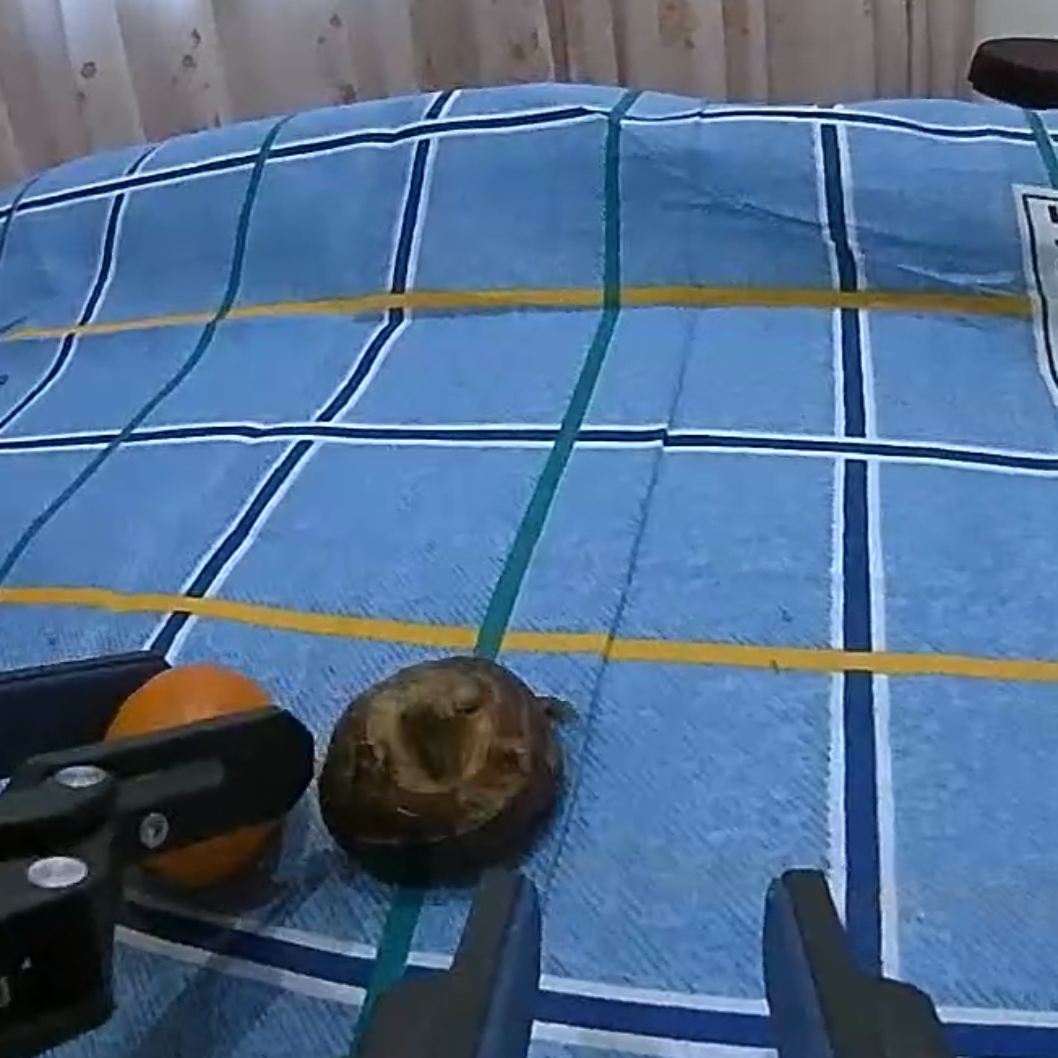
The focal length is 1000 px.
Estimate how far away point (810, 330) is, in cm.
29.3
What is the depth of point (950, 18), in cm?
188.1
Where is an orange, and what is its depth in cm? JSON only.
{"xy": [193, 692], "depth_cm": 16.0}
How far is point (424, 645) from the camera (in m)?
0.208
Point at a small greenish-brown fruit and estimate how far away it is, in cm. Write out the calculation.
Location: (437, 781)
Edge pixels: (319, 791), (558, 750)
Span in the image = √((558 − 319)² + (791 − 750)²) = 242 px
Actual span ≈ 4.1 cm
Distance from the camera = focal length × actual span / span in the image = 1000 × 4.1 / 242 = 16.9 cm
